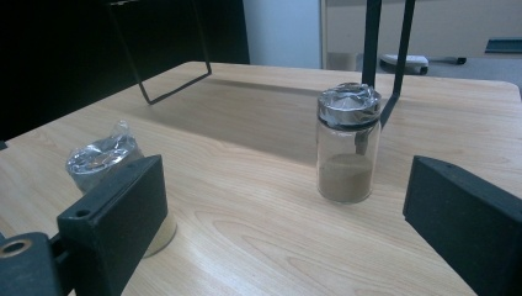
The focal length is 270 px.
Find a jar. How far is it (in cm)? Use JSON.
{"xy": [349, 102], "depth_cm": 25.6}
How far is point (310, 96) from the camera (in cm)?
57.4
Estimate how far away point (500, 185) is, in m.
0.30
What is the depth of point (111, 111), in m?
0.70
